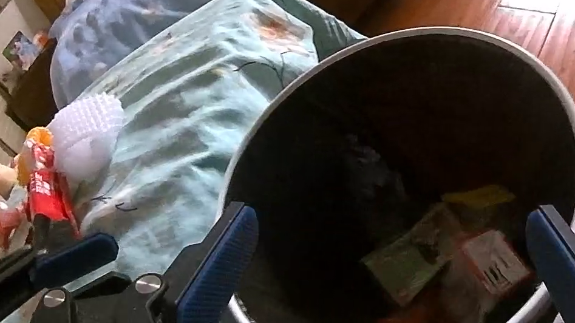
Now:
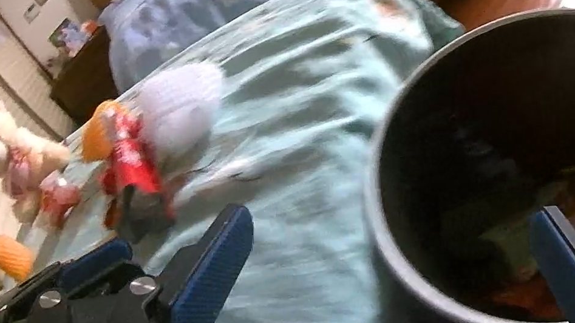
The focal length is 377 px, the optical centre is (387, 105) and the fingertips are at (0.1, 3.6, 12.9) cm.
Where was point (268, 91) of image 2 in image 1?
[153, 122]
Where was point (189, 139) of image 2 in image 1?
[93, 168]
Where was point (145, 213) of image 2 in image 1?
[61, 237]
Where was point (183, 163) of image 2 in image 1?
[90, 190]
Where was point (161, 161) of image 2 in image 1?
[73, 188]
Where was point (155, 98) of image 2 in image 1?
[62, 130]
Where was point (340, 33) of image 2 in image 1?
[214, 62]
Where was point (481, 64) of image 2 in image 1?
[357, 84]
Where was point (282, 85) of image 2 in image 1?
[163, 117]
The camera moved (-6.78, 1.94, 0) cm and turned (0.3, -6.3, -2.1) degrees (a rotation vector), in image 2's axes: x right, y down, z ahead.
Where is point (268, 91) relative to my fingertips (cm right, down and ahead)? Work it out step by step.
Match in image 1: (153, 122)
Lens distortion: too large to triangulate
Depth by eye ≈ 28.3 cm
Right of the camera ≈ -9.3 cm
Down from the camera ≈ -1.1 cm
From the fingertips = (right, down, depth) − fingertips = (-9.3, -1.1, 28.3) − (0.1, 3.6, 12.9) = (-9.4, -4.7, 15.4) cm
Between the fingers? no
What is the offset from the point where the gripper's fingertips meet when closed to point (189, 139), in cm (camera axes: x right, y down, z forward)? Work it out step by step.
Match in image 1: (93, 168)
Lens distortion: too large to triangulate
Depth by eye ≈ 27.6 cm
Right of the camera ≈ -16.1 cm
Down from the camera ≈ 2.8 cm
From the fingertips = (right, down, depth) − fingertips = (-16.1, 2.8, 27.6) − (0.1, 3.6, 12.9) = (-16.2, -0.8, 14.7) cm
Between the fingers? no
